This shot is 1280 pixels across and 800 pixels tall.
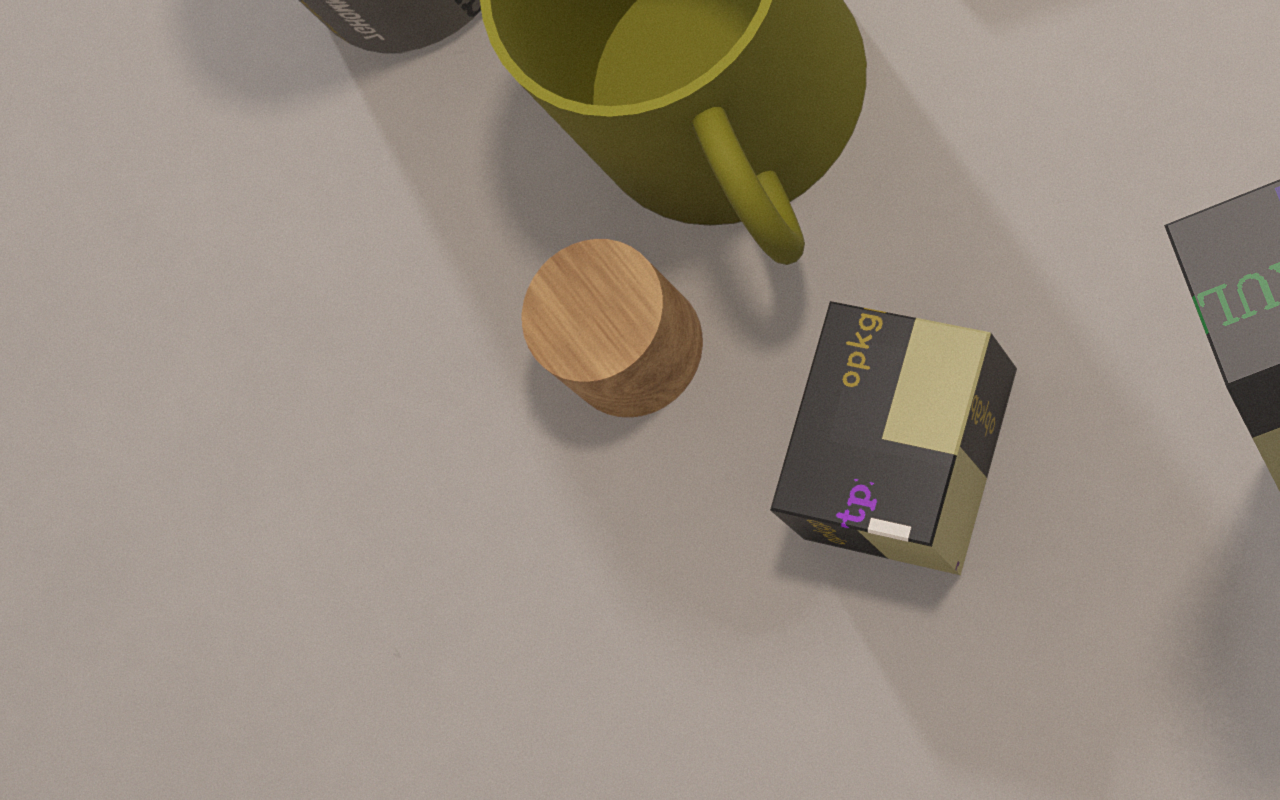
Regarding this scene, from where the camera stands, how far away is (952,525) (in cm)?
83.3

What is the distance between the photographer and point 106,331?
967 mm

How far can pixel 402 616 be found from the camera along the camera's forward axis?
90.5cm

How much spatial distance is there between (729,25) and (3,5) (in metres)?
0.26

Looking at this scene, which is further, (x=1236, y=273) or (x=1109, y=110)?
(x=1109, y=110)

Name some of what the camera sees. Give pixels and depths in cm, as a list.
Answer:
- cylinder (612, 328): 86.6 cm
- box (895, 437): 83.0 cm

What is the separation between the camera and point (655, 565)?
0.88 metres

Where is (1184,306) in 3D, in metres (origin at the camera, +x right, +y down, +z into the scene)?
(0.155, -0.027, 0.853)

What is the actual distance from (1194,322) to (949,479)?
89mm

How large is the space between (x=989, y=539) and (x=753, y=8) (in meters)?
0.18

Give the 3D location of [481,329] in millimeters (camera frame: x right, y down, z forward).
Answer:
(-49, -22, 923)

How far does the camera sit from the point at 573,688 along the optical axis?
2.889ft

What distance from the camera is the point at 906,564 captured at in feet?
2.81

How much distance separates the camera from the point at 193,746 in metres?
0.92

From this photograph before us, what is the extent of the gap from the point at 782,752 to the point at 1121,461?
0.13 meters

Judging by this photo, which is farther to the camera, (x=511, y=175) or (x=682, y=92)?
(x=511, y=175)

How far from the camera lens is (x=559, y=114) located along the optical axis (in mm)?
840

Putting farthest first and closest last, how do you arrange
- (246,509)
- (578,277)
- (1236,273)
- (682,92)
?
(246,509) → (578,277) → (682,92) → (1236,273)
